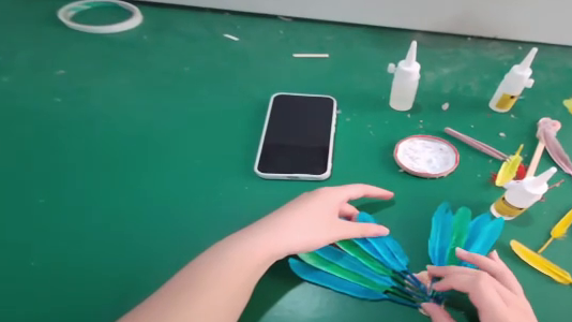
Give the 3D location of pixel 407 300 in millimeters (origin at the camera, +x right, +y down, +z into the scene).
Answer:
(95, 154, 249)

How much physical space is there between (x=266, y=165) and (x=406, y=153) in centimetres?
15.1

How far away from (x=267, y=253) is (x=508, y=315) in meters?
0.179

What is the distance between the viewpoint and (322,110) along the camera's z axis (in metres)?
0.425

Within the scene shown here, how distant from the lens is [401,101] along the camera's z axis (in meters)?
0.417

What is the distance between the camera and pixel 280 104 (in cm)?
43.7

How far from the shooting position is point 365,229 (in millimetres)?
279

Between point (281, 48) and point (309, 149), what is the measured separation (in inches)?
9.57

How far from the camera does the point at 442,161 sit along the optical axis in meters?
0.356

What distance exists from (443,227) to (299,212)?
0.135 m

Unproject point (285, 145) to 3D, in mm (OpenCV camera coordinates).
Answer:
(1, -20, 392)

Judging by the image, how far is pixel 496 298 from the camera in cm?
18.0

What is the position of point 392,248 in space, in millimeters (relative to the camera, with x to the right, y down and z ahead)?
(89, 100, 278)

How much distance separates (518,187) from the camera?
252 millimetres

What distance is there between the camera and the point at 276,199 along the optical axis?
35.0 cm

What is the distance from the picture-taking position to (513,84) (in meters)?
0.373
